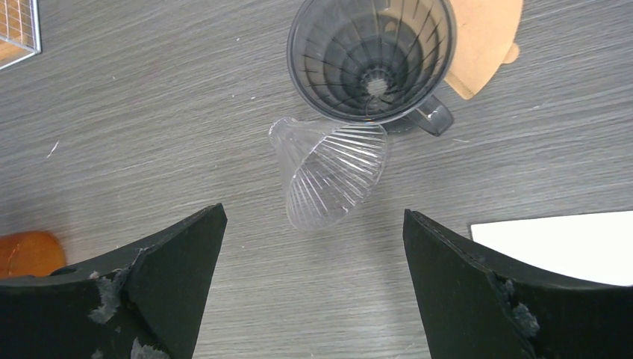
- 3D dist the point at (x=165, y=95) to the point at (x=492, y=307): 353 mm.
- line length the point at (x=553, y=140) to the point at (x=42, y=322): 300 mm.
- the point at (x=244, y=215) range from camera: 303 mm.
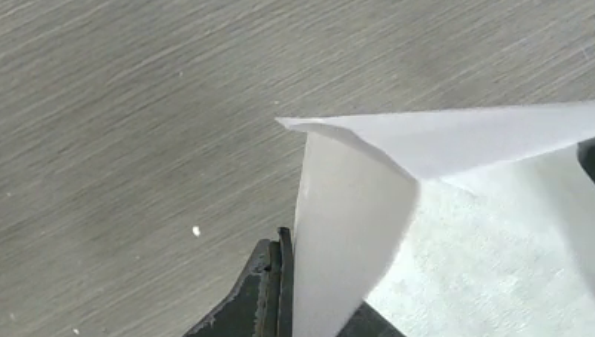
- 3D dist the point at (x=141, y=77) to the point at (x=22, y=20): 65 mm.
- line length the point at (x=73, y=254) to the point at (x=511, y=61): 273 mm.
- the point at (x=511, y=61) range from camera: 384 mm.
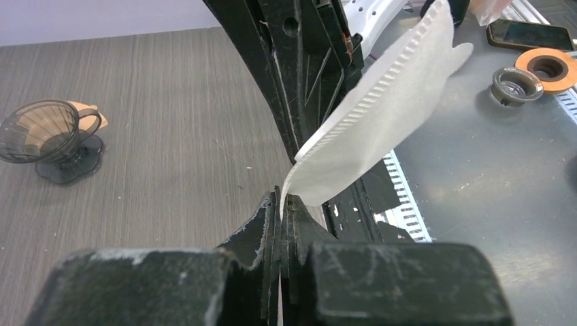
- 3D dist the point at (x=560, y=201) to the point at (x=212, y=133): 552 mm.
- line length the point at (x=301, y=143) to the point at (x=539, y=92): 564 mm.
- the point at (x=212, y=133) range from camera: 491 mm.
